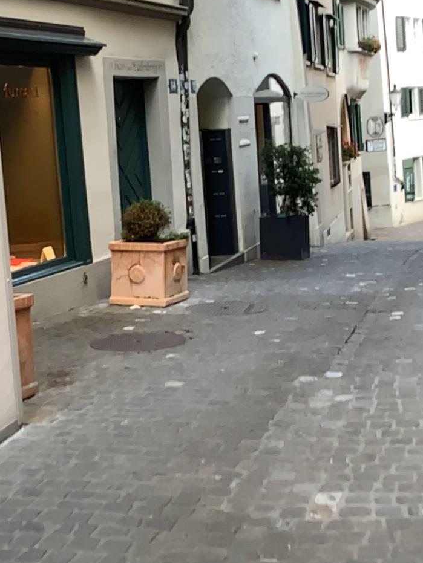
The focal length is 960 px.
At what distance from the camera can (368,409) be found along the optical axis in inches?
185

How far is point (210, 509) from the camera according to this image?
358cm

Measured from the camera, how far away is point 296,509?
3536mm

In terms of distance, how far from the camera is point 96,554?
321 centimetres

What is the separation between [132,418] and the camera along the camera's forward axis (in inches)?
186
